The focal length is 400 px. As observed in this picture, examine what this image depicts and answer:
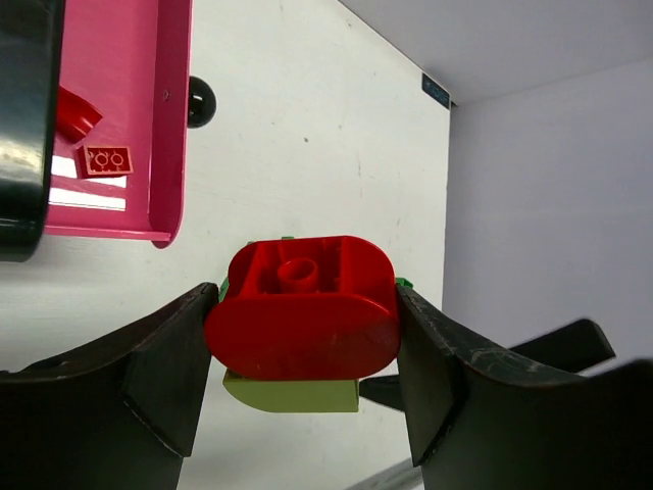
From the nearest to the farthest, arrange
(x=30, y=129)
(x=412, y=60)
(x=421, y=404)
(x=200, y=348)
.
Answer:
(x=421, y=404)
(x=200, y=348)
(x=30, y=129)
(x=412, y=60)

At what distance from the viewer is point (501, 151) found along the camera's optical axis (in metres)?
0.795

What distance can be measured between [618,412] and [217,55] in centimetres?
47.1

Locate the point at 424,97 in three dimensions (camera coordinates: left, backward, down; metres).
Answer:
(-0.197, -0.740, -0.281)

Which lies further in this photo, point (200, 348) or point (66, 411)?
point (200, 348)

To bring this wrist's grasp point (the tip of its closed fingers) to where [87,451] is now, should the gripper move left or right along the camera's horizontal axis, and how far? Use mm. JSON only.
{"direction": "left", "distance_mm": 34}

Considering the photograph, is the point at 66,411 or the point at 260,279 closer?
the point at 66,411

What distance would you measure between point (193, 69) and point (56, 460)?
16.48 inches

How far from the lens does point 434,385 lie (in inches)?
3.61

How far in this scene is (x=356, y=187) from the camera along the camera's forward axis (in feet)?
1.962

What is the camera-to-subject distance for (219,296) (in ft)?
0.485

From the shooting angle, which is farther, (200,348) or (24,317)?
(24,317)

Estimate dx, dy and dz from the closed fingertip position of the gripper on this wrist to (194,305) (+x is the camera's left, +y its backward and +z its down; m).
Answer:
(0.032, 0.029, 0.000)

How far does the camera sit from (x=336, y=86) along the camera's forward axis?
565 millimetres

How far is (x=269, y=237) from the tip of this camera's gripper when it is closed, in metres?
0.337

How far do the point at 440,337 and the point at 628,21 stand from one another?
0.722 meters

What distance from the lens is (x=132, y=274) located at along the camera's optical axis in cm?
36.7

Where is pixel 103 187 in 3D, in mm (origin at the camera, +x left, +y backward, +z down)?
(120, -222, -34)

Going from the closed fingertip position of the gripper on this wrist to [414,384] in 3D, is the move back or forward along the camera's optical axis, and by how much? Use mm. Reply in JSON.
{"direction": "back", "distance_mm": 38}

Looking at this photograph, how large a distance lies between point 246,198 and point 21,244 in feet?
0.977

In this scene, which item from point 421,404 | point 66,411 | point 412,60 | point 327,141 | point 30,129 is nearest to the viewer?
point 66,411

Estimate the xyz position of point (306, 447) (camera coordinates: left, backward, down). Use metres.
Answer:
(0.016, -0.524, 0.261)

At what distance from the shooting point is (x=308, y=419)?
0.526m

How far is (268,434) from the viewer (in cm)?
48.0

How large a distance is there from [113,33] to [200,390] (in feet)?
0.687

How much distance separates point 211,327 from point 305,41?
19.51 inches

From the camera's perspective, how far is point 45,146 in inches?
6.39
